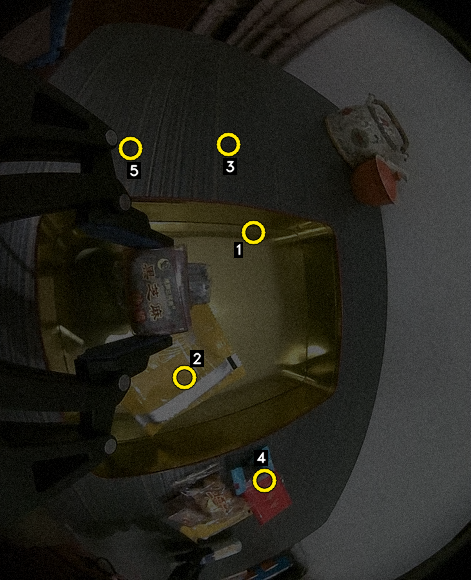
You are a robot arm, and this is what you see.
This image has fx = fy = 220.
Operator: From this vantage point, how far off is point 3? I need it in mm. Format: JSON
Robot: {"value_mm": 196}
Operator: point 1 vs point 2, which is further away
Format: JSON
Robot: {"value": "point 1"}
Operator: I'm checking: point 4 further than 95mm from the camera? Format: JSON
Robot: {"value": true}
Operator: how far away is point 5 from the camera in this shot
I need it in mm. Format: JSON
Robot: {"value_mm": 150}
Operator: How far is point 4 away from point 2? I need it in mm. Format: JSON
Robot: {"value_mm": 191}
